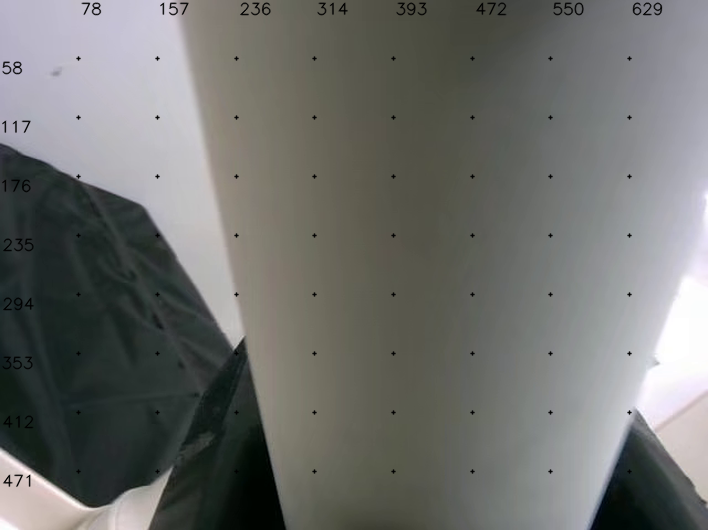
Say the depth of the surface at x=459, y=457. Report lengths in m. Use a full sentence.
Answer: The surface at x=459, y=457 has a depth from the camera of 0.056 m.
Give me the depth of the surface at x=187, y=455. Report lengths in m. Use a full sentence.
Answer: As far as I can tell, the surface at x=187, y=455 is 0.061 m from the camera.
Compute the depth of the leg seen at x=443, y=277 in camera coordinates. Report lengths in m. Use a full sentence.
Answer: From where the picture was taken, the leg seen at x=443, y=277 is about 0.048 m away.
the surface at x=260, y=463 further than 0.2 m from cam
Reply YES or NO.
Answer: NO.
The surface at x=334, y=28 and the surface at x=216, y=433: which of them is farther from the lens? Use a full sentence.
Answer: Of the two, the surface at x=334, y=28 and the surface at x=216, y=433, the farther is the surface at x=216, y=433.
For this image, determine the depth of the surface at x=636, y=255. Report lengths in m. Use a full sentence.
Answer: The depth of the surface at x=636, y=255 is 0.051 m.
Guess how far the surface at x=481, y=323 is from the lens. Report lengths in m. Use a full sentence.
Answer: The z-distance from the camera to the surface at x=481, y=323 is 0.050 m.
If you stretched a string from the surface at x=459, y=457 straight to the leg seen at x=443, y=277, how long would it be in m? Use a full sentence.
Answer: The distance of the surface at x=459, y=457 from the leg seen at x=443, y=277 is about 0.024 m.
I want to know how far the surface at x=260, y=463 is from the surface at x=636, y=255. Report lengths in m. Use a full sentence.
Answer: The distance of the surface at x=260, y=463 from the surface at x=636, y=255 is about 0.055 m.
